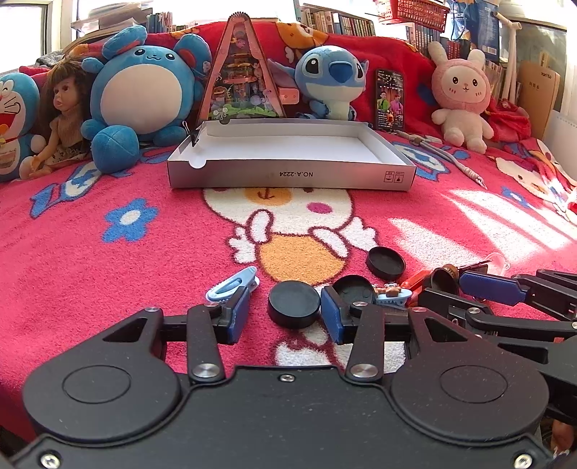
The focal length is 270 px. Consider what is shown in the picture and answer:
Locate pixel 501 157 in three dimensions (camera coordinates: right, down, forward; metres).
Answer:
(0.520, -0.168, 0.483)

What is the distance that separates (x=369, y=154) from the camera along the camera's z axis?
413mm

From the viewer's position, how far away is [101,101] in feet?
1.09

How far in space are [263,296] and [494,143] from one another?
2.392 feet

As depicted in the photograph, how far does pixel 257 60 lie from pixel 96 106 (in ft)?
0.98

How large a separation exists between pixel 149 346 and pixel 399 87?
27.31 inches

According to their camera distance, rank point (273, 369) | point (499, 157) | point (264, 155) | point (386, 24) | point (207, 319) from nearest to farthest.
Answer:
1. point (273, 369)
2. point (207, 319)
3. point (264, 155)
4. point (499, 157)
5. point (386, 24)

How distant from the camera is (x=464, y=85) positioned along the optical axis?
1.567 ft

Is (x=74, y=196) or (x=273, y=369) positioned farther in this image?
(x=74, y=196)

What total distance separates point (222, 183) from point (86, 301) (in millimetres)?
191

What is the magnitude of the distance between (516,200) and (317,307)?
42.7cm

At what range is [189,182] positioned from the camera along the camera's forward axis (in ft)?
0.95

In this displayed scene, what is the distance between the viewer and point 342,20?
0.53 metres

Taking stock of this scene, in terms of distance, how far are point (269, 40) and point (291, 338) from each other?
582mm

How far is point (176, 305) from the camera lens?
0.17 metres

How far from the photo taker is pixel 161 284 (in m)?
0.18

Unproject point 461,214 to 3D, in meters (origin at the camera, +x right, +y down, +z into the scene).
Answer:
(0.216, -0.015, 0.282)

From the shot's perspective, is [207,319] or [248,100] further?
[248,100]

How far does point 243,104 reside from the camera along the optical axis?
46.6 centimetres

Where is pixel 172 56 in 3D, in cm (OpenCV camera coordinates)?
(-20.6, -31.0, 38.4)

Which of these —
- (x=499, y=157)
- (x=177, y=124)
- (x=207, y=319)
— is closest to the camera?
(x=207, y=319)

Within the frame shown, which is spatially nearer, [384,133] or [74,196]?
[74,196]

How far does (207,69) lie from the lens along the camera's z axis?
42.6 centimetres
